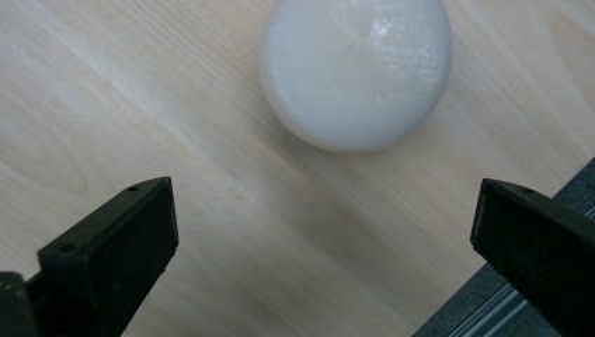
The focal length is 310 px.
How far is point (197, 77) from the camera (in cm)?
13.5
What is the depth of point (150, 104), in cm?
13.7
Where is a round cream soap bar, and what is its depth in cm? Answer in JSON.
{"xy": [355, 54], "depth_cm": 9.5}
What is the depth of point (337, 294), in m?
0.15
